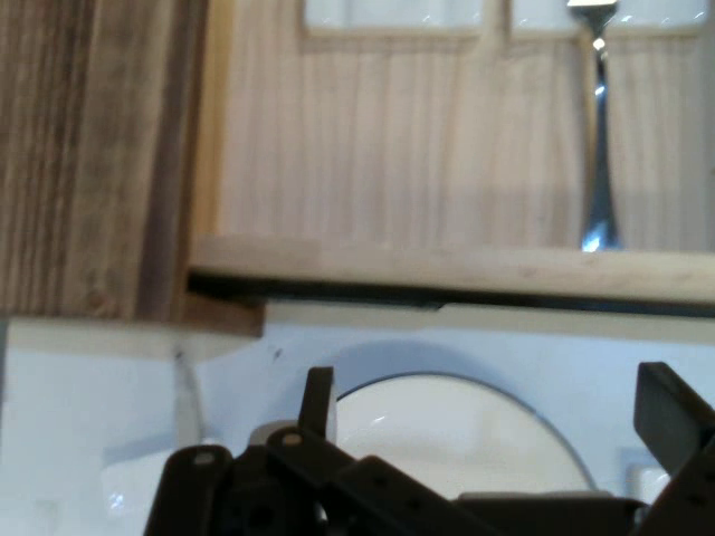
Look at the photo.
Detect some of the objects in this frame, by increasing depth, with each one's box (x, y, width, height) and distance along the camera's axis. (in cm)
silver fork: [568, 0, 54, 252]; 37.1 cm
white plate: [337, 375, 254, 124]; 38.5 cm
wooden drawer: [191, 0, 524, 305]; 39.5 cm

